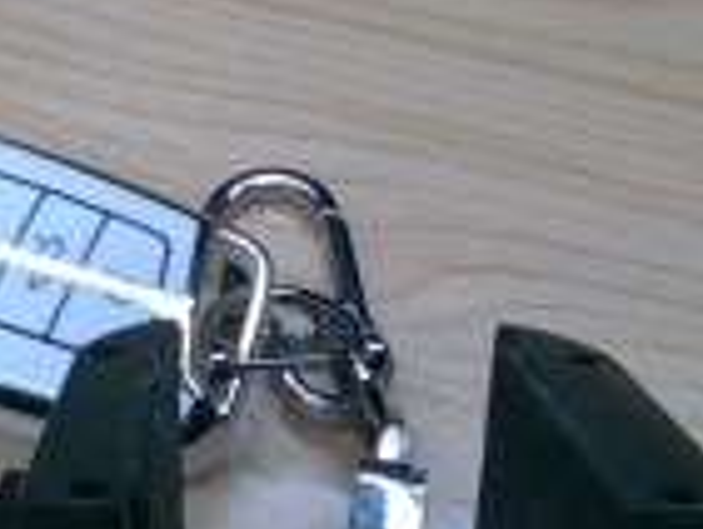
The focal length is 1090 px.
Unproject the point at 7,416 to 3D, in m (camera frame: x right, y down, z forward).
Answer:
(-0.045, 0.020, 0.138)

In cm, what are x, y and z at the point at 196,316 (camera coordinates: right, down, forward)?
(-2.0, 0.7, 14.0)

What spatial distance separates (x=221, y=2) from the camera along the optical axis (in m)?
0.201

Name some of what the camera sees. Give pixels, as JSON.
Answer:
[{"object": "metal carabiner", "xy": [271, 266]}]

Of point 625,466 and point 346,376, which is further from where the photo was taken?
point 346,376

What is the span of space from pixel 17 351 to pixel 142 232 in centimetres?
2.4

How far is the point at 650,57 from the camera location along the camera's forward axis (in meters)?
0.197

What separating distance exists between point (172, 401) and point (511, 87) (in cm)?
11.3

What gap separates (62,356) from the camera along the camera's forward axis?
136 mm

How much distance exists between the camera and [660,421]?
0.280ft

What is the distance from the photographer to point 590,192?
180mm

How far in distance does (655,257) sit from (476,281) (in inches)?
1.12

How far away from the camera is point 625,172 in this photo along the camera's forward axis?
0.598 feet

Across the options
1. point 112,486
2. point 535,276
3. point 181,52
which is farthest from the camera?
point 181,52

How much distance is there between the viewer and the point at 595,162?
18.3 cm

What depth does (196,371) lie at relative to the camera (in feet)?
0.445

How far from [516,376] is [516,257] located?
0.077 m
